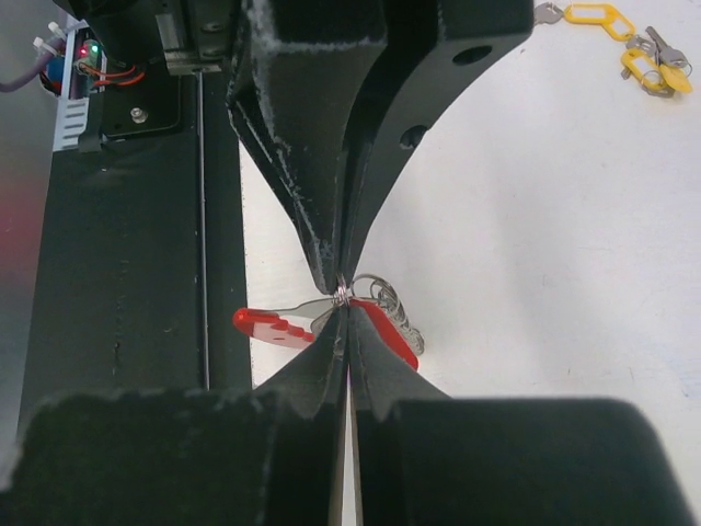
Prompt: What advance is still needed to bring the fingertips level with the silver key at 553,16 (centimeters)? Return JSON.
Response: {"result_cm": 36.5}

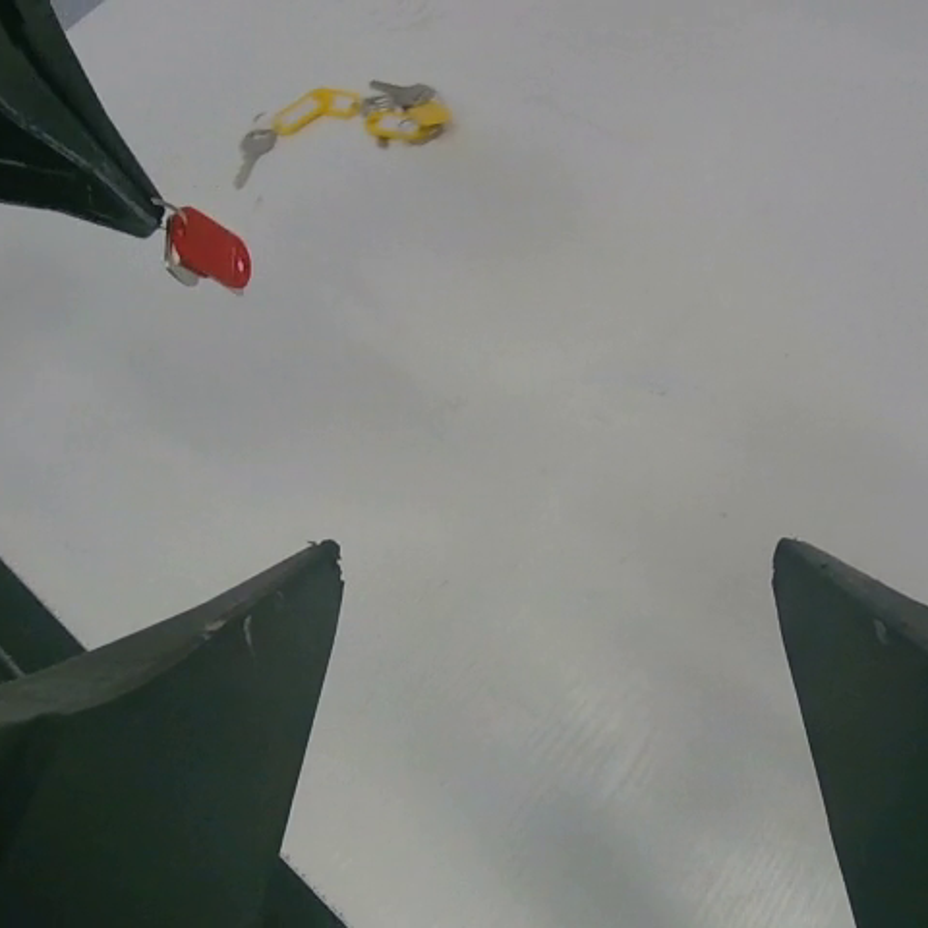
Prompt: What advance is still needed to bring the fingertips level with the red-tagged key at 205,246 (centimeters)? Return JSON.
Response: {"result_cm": 16.8}

